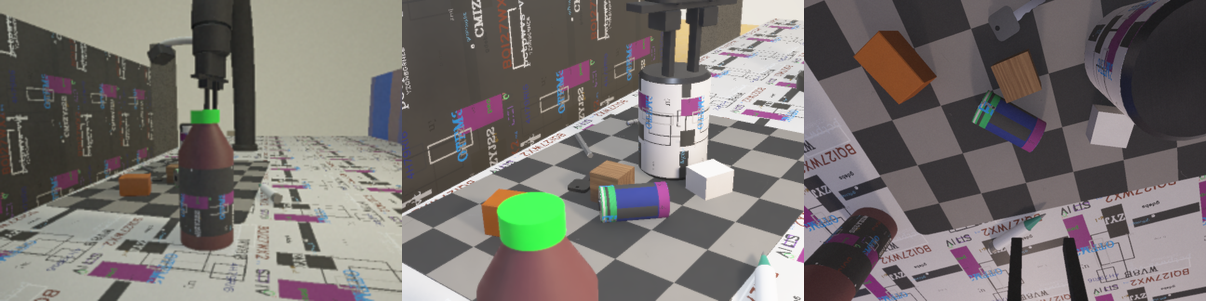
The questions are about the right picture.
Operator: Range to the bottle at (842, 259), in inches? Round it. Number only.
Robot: 10
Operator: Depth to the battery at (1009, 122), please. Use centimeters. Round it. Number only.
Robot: 21
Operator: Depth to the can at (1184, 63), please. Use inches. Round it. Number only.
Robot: 4
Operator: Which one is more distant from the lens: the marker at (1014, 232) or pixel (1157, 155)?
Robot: marker at (1014, 232)
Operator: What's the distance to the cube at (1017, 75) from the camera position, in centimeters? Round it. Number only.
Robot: 20
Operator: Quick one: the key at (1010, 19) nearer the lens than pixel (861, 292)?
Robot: yes
